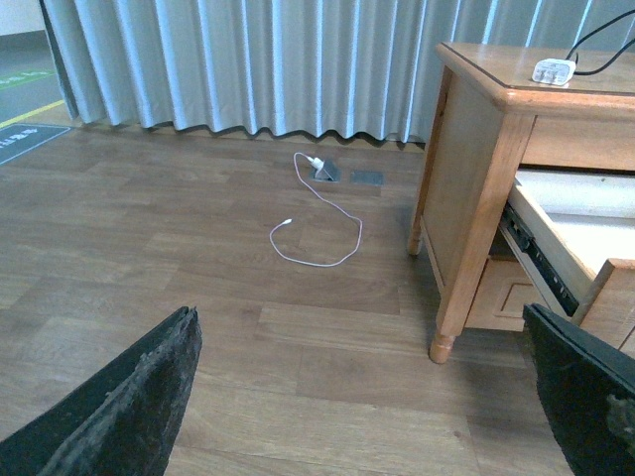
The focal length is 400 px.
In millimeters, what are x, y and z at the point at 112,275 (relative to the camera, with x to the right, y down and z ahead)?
(-503, 78, 967)

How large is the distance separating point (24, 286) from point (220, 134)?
113.3 centimetres

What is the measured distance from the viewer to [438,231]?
0.810 metres

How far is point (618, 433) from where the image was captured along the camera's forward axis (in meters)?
0.069

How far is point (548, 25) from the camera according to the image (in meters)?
1.411

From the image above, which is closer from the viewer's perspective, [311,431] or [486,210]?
[486,210]

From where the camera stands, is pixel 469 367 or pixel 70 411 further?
pixel 469 367

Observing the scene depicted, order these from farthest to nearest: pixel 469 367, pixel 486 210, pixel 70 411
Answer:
pixel 469 367, pixel 486 210, pixel 70 411

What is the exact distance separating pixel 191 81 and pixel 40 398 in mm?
1389

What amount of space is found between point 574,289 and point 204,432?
56.4 centimetres

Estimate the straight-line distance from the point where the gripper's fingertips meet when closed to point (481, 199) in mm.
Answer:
495

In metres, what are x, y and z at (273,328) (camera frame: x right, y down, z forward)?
(-0.092, 0.179, 0.832)

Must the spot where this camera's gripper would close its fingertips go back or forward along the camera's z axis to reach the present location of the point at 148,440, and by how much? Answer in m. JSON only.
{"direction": "back", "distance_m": 0.024}

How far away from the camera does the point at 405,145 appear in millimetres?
1785

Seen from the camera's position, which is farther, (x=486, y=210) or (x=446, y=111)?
(x=446, y=111)

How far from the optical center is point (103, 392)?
68 millimetres

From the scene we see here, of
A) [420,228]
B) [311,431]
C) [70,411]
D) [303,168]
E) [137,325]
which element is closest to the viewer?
[70,411]

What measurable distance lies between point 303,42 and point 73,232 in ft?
3.594

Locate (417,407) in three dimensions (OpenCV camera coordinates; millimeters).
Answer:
(173, 282, 680)

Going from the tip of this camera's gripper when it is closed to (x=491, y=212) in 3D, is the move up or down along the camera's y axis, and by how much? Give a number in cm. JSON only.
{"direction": "up", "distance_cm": 6.4}

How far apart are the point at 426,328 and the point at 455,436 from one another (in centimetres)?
24.4

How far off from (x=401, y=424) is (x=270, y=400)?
0.225 meters

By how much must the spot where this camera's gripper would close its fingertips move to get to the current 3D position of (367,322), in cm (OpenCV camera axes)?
(10.0, 14.9, 75.0)

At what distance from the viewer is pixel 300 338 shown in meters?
0.809

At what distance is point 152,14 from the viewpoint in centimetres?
153.1

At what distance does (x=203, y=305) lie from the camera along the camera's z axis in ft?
2.906

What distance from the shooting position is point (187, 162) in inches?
62.09
